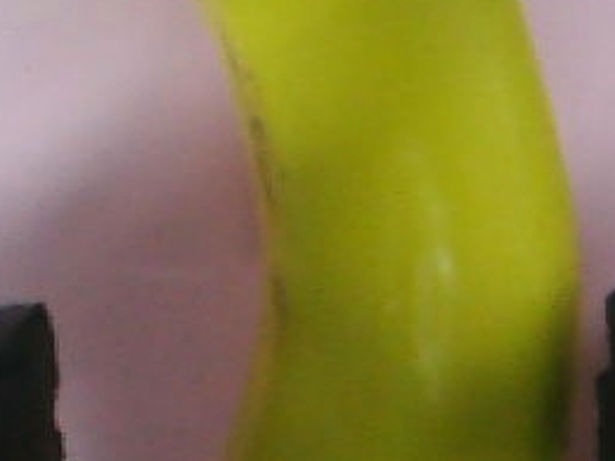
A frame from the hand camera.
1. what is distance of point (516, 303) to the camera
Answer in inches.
4.6 in or so.
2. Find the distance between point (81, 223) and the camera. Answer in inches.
Its depth is about 6.2 in.
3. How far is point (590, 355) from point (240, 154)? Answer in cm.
Roughly 5.5 cm in a straight line.
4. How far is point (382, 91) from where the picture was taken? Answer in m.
The depth is 0.119 m.
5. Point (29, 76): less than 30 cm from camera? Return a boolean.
true
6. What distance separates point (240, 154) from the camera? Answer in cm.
The depth is 15.8 cm.
